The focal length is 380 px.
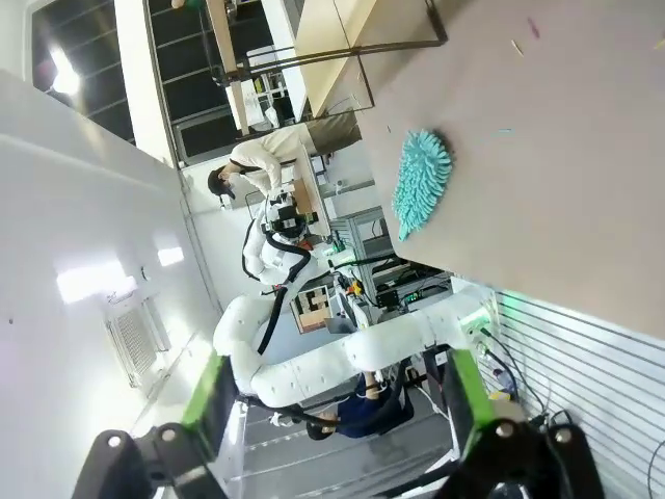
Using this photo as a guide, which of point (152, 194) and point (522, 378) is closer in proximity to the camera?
point (522, 378)

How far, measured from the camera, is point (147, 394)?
279.9 cm

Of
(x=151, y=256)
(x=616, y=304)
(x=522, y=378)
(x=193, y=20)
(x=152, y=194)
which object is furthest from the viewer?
(x=193, y=20)

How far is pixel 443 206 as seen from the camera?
732 mm

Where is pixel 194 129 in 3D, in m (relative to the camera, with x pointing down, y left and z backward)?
(-2.023, 2.192, -5.469)

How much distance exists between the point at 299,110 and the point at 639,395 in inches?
79.67

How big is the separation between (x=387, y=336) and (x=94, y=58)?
6.027 metres

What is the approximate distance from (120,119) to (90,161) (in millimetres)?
2458

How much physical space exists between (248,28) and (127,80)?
2052 mm

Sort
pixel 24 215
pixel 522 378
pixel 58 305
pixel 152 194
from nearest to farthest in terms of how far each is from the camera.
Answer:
pixel 522 378, pixel 24 215, pixel 58 305, pixel 152 194

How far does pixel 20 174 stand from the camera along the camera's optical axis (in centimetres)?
183.8

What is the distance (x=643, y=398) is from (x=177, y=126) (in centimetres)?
621.2

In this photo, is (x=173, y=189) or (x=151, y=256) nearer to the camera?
(x=151, y=256)

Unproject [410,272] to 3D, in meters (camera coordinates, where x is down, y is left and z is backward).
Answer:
(0.111, -0.547, -2.600)

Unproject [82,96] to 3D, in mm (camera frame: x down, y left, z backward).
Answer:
(-2459, 3830, -4477)

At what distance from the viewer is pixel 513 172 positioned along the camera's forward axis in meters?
0.478

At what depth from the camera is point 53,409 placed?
1.645 meters

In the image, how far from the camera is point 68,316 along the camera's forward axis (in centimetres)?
209.8

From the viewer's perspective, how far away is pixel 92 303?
96.86 inches

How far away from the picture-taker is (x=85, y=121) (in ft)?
9.412

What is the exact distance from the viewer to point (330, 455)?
4.240 meters

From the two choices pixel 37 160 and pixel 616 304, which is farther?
pixel 37 160

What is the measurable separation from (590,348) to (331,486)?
4.271 m
